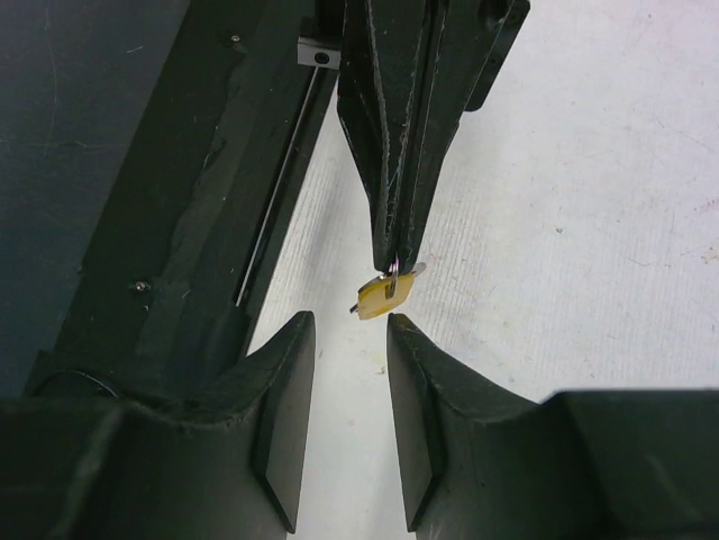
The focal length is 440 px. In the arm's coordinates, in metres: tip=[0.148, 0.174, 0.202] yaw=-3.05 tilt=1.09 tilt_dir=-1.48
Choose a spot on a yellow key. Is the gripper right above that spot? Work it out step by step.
Yellow key: pixel (375, 298)
Going straight down, the gripper lands at: (350, 348)
Offset right in the image ≈ 0.010 m
Offset up in the image ≈ 0.010 m
Image right, in the arm's axes = (cos(yaw), sin(yaw)) = (cos(-3.05), sin(-3.05)) = (-0.996, -0.091)
Image up, in the arm's axes = (-sin(yaw), cos(yaw)) = (0.091, -0.996)
Move = offset right * image right + offset up * image up = 0.010 * (-0.996, -0.091) + 0.010 * (0.091, -0.996) = (-0.009, -0.011) m
Goal = tip + move = (0.148, 0.174) + (-0.009, -0.011) = (0.139, 0.163) m
Length of the move = sqrt((-0.009)^2 + (-0.011)^2) = 0.014 m
Lined up (within 0.02 m)? 0.014 < 0.02, so yes
